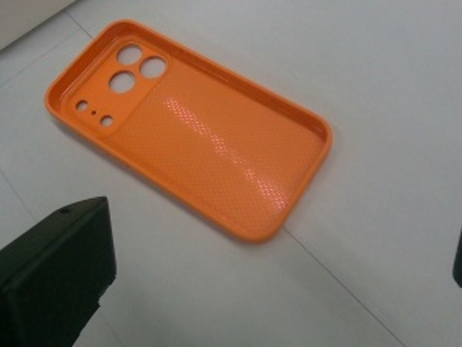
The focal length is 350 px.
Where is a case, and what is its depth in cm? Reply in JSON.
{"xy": [192, 127], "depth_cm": 19.4}
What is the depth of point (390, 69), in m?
0.198
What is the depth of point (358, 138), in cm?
18.5
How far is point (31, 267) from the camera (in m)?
0.060
